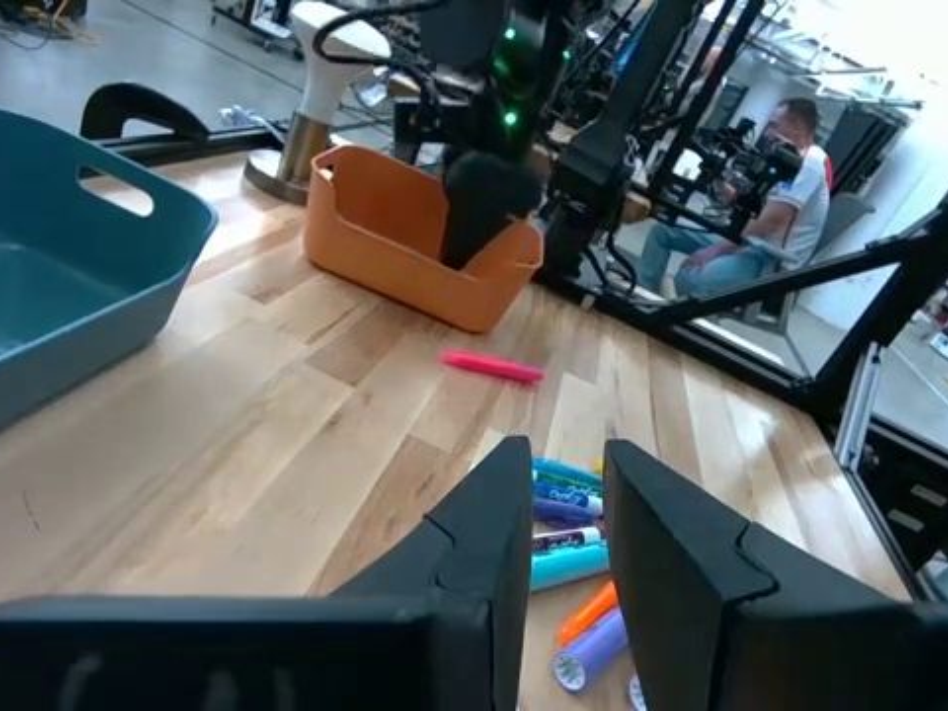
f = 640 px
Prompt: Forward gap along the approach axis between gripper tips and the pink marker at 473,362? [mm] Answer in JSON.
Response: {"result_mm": 377}

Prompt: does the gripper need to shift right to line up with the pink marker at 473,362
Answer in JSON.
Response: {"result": false}

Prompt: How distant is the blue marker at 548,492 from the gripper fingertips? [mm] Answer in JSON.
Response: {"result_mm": 292}

